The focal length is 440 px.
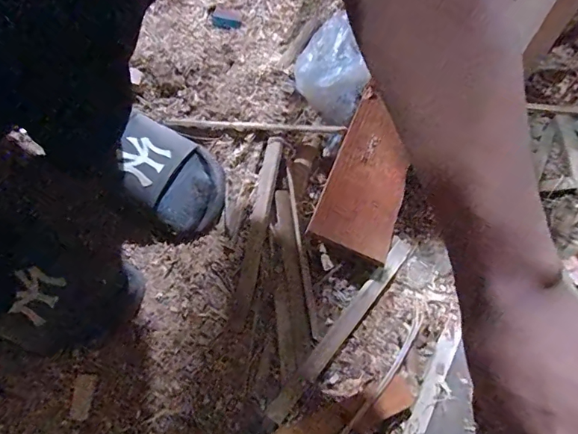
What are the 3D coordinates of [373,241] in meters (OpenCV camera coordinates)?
(0.088, 0.026, 0.463)

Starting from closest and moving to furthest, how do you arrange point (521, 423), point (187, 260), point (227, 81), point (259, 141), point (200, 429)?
point (521, 423)
point (200, 429)
point (187, 260)
point (259, 141)
point (227, 81)

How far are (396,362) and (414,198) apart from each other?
0.606 ft

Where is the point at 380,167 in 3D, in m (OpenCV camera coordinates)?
(0.100, -0.054, 0.484)

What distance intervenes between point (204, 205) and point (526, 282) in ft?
1.141

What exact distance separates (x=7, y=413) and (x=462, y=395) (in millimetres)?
456

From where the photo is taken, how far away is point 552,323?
0.810 ft

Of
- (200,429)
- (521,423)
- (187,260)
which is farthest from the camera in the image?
(187,260)

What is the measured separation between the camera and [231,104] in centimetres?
56.8

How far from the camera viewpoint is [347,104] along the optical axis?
21.03 inches

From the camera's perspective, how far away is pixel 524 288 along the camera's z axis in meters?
0.250

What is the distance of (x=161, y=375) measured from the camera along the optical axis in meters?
0.435

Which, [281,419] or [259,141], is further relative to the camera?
[259,141]

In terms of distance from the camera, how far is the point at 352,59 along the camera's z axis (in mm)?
533

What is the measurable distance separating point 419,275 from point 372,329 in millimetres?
80

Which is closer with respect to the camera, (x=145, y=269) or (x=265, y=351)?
(x=265, y=351)

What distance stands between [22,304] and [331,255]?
1.090 feet

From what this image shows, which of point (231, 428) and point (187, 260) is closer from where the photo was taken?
point (231, 428)

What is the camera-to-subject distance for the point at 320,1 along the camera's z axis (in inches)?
25.18

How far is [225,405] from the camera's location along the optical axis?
0.424 metres

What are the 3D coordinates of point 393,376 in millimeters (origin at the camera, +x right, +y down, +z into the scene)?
(104, 159, 437)

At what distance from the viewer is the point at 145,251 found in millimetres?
510

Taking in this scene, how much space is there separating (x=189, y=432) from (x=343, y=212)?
0.268 metres
